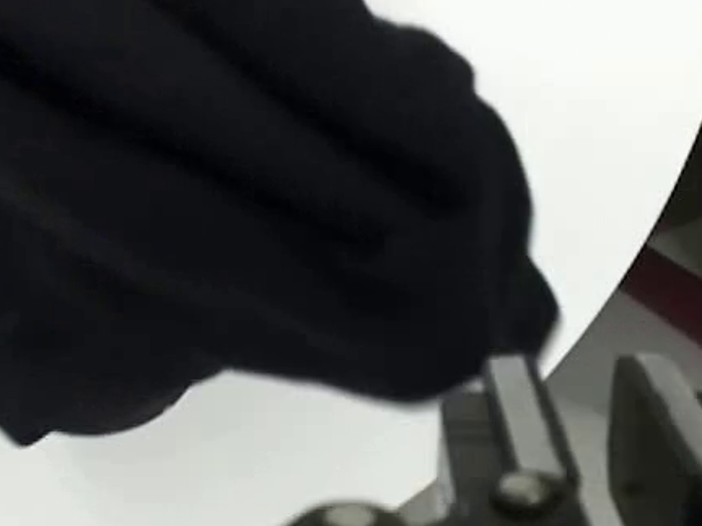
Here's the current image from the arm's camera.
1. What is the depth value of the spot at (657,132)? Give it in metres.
That's 0.773 metres.
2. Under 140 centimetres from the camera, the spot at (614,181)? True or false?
True.
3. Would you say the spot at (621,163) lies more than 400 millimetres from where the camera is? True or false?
True.
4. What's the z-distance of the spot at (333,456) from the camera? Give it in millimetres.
Its depth is about 776 millimetres.
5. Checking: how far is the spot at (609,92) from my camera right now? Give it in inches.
29.7 inches, roughly.
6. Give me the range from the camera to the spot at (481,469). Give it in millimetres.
The depth is 141 millimetres.
